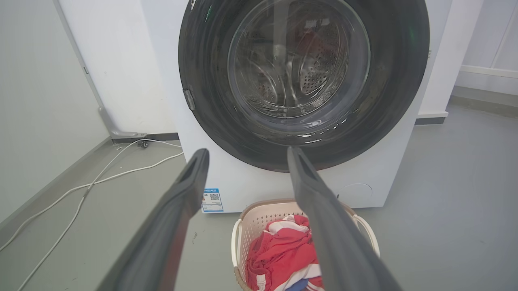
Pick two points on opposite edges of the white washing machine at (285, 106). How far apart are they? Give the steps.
Real size ~ 59.2 cm
Edges: (171, 106), (419, 106)
Size in pixels = 419 - 171 = 248 px
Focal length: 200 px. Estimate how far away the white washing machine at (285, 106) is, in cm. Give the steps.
Distance from the camera = focal length * real size / size in pixels = 200 * 59.2 / 248 = 47.7 cm
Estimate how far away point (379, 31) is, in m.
0.363
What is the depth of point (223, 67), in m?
0.435
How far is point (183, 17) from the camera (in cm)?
36.4
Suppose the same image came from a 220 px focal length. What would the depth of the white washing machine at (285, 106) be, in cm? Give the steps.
Distance from the camera = focal length * real size / size in pixels = 220 * 59.2 / 248 = 52.5 cm
